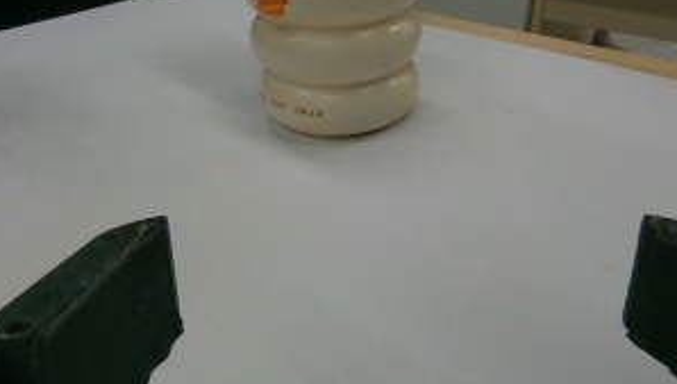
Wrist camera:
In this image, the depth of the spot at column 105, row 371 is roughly 0.069 meters.
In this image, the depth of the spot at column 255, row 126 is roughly 0.318 meters.
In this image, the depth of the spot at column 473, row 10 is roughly 1.515 meters.
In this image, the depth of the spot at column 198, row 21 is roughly 0.513 meters.
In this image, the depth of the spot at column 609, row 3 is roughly 1.285 meters.
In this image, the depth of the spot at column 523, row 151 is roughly 0.277 meters.
